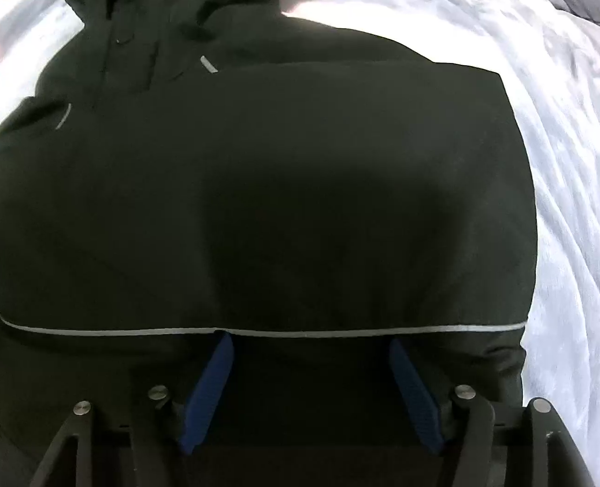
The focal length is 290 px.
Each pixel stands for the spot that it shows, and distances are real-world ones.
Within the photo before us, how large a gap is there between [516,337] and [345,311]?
0.096 meters

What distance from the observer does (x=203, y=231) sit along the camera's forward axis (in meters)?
0.129

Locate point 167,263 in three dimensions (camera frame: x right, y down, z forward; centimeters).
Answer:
(-6.5, 0.9, 12.8)

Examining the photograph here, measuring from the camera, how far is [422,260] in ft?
0.390

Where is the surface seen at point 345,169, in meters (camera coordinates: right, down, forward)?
(0.020, -0.034, 0.126)

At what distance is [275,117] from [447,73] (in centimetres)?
11.3

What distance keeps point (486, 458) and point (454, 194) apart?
112 mm

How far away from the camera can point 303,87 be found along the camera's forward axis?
0.445ft

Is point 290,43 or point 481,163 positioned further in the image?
point 290,43

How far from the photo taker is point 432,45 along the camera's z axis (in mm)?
187

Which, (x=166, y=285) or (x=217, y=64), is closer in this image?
(x=166, y=285)

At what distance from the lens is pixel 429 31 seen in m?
0.192

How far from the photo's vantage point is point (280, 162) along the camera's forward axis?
129 mm

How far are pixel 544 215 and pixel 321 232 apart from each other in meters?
0.171

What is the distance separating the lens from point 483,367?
4.27 inches

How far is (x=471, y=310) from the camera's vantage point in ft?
0.376

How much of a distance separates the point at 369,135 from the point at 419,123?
2.9 centimetres

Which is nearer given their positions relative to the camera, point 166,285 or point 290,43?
point 166,285

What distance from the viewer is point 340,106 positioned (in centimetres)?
13.2

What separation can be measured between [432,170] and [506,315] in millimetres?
83

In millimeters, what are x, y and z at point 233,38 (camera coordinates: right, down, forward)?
(-50, -151, 164)
